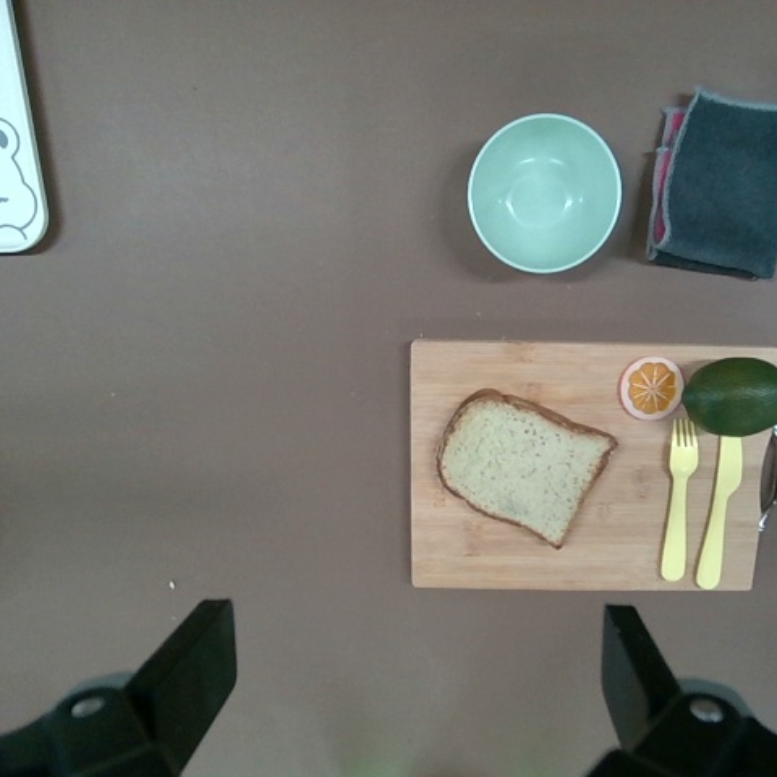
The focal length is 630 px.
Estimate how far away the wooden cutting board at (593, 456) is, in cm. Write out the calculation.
Actual size ≈ 23.9 cm
Edge pixels: (591, 590), (595, 344)
Apparent size = √((595 − 591)² + (590 − 344)²) = 246 px
Depth = focal length × actual size / apparent size = 630 × 23.9 / 246 = 61.2 cm
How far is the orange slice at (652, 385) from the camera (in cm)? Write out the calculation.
Actual size ≈ 5.5 cm
Edge pixels: (652, 356), (652, 418)
Apparent size = 418 − 356 = 62 px
Depth = focal length × actual size / apparent size = 630 × 5.5 / 62 = 55.9 cm
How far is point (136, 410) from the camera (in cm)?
58.2
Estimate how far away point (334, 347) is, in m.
0.568
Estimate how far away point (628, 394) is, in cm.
55.7
